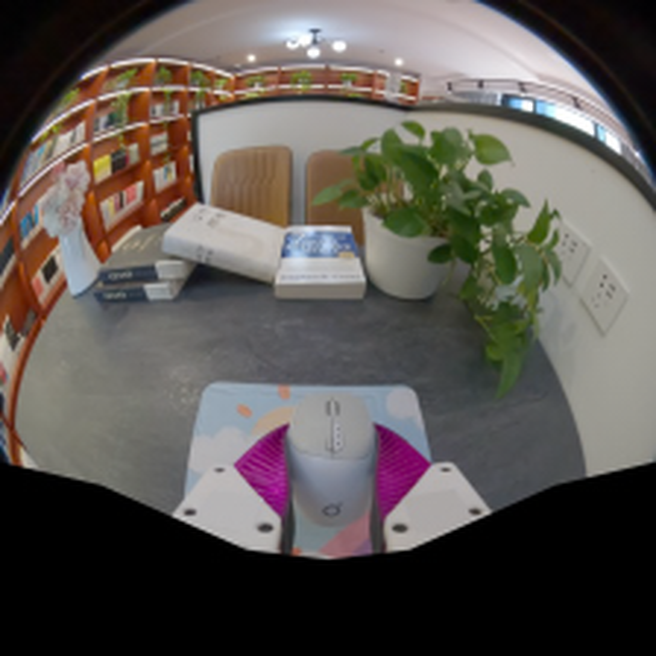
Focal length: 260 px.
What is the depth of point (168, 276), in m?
0.376
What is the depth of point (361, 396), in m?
0.286
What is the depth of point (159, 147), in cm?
164.8
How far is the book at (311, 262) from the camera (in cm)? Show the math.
True size ≈ 12.9 cm
Edges: (282, 262), (358, 262)
Size in the image = 358 − 282 = 76 px
Distance = focal length × true size / size in the image = 260 × 12.9 / 76 = 44.1 cm
